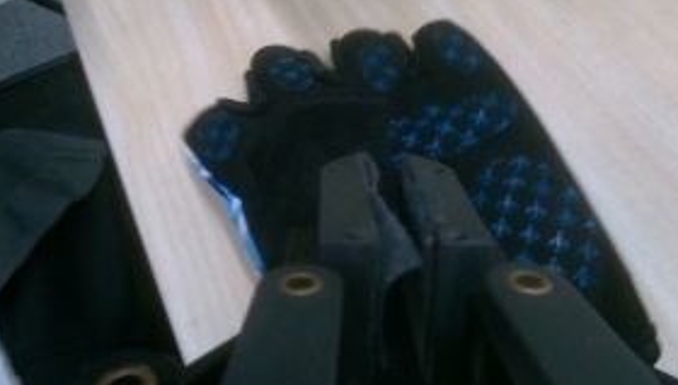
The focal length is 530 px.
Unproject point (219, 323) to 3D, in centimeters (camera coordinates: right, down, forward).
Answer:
(-3.2, 3.4, 14.0)

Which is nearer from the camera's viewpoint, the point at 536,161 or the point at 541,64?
the point at 536,161

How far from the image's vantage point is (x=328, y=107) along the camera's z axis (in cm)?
14.5

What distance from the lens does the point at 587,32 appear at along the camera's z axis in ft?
0.527

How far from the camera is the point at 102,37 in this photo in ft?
0.607

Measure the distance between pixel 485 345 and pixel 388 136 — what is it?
0.082 meters

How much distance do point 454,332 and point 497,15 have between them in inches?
4.86

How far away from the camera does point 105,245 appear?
10.38 inches

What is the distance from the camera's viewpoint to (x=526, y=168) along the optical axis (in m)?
0.133

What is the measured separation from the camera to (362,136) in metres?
0.141

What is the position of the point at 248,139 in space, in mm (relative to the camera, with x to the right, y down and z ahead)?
(-25, -15, 146)

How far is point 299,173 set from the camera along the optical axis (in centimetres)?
13.1

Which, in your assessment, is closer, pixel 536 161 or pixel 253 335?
pixel 253 335

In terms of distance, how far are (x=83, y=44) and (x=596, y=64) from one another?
0.172 metres

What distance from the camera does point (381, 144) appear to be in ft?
0.463

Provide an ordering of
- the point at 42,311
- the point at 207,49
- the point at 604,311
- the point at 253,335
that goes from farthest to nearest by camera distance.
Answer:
the point at 42,311 > the point at 207,49 > the point at 604,311 > the point at 253,335

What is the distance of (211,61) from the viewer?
0.572 feet

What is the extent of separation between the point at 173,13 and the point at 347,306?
149 mm

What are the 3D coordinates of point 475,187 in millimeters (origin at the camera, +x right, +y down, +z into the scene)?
(34, -1, 133)

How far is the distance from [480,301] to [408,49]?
10.6 cm

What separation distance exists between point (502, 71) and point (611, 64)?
3.6cm

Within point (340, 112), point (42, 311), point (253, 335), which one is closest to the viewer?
point (253, 335)
